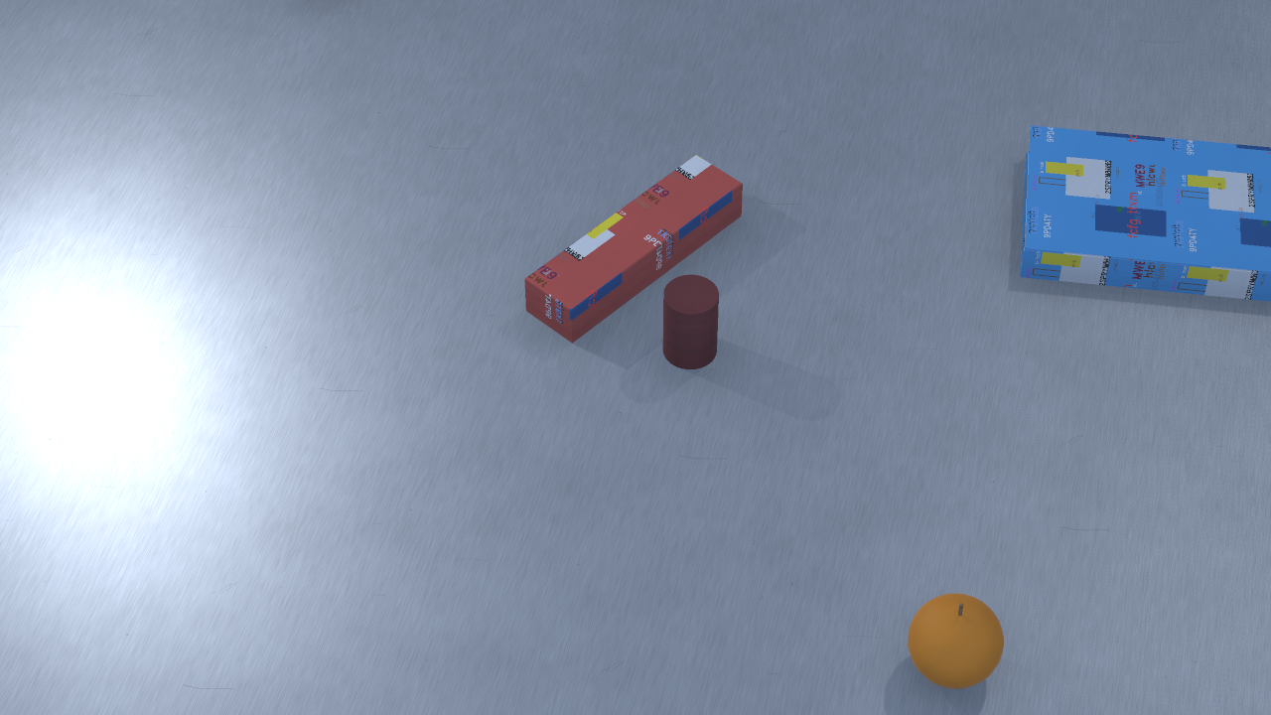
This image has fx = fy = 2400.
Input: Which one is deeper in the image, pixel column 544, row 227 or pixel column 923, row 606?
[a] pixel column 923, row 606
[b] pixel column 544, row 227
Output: b
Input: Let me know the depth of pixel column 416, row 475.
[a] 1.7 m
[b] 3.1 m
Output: a
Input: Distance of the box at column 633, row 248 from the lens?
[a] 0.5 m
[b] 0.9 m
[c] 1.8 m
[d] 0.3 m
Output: c
